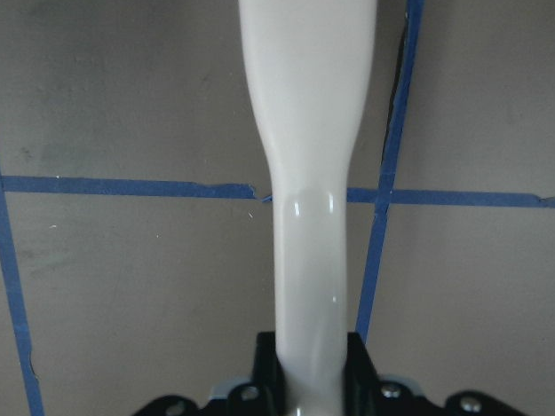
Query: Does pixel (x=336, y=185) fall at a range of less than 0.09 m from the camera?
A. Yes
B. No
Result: B
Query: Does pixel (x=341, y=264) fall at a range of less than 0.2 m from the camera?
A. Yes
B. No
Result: A
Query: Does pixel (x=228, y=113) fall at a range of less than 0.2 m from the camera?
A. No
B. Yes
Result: A
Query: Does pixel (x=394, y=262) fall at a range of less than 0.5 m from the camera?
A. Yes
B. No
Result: A
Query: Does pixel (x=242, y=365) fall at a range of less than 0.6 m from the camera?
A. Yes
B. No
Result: A
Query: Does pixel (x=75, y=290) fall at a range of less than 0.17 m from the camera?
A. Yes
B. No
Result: B
